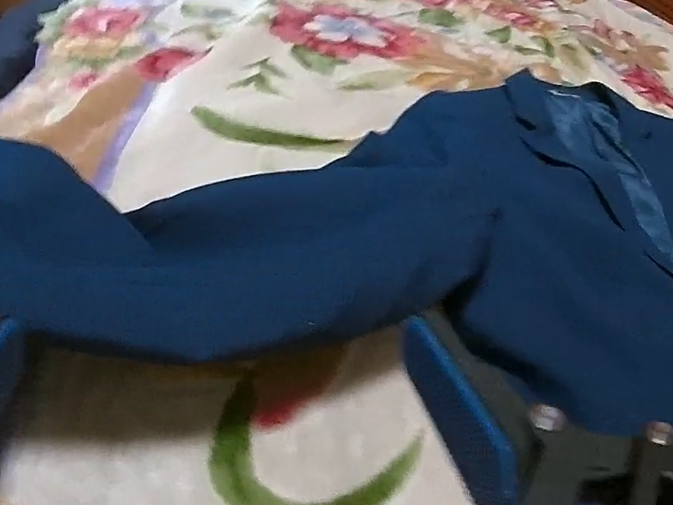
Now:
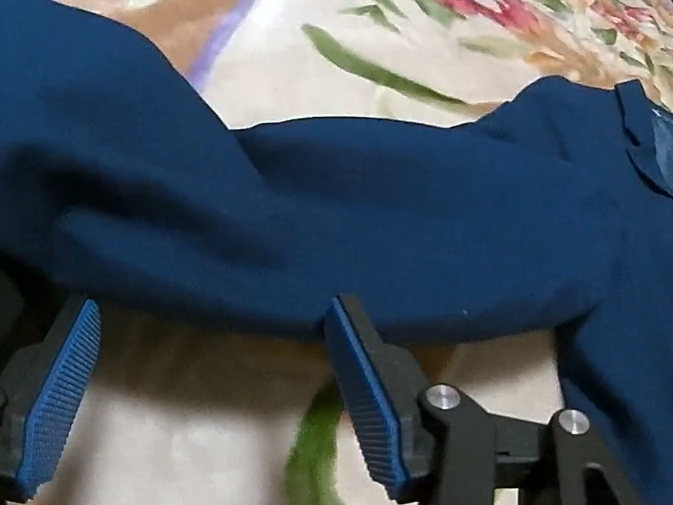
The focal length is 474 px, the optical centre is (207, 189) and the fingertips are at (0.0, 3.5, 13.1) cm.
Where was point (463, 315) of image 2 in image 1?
[311, 325]
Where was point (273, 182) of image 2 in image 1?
[163, 245]
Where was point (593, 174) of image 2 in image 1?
[462, 171]
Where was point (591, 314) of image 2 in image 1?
[472, 291]
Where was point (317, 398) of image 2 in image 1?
[226, 406]
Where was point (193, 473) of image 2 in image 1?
[132, 474]
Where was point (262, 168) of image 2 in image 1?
[150, 238]
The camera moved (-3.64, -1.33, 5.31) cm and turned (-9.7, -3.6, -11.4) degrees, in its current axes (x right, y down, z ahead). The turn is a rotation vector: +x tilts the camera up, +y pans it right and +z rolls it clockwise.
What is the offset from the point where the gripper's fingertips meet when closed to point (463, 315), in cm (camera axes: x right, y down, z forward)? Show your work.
Same point in image 1: (311, 325)
Lens distortion: too large to triangulate
Depth by eye ≈ 13.6 cm
Right of the camera ≈ 8.4 cm
Down from the camera ≈ 4.2 cm
Offset = (right, down, depth) − fingertips = (8.4, 4.2, 13.6) − (0.0, 3.5, 13.1) = (8.4, 0.7, 0.5) cm
Between the fingers? no
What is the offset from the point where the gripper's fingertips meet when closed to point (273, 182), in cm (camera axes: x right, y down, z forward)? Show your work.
Same point in image 1: (163, 245)
Lens distortion: small
Corrected for the turn = (163, 245) rotated by (9.7, 3.6, 11.4) degrees = (191, 158)
Parallax in x = 191 − 273 = -82 px
Pixels from centre = 191 − 207 = -16 px
Depth = (focal length × move right − pixels from centre × move ahead) / parallax = (474 × (-3.64) − (-16) × 5.31) / (-82) = (-1725.36 − (-84.96)) / (-82) = -1640.4 / (-82) = 20.0 cm
Right of the camera = (x − centre x) × depth / focal length = (273 − 207) × 20.0 / 474 = 2.8 cm
Down from the camera = (y − centre y) × depth / focal length = (182 − 189) × 20.0 / 474 = -0.3 cm
Offset = (right, down, depth) − fingertips = (2.8, -0.3, 20.0) − (0.0, 3.5, 13.1) = (2.8, -3.8, 6.9) cm
Between the fingers? no
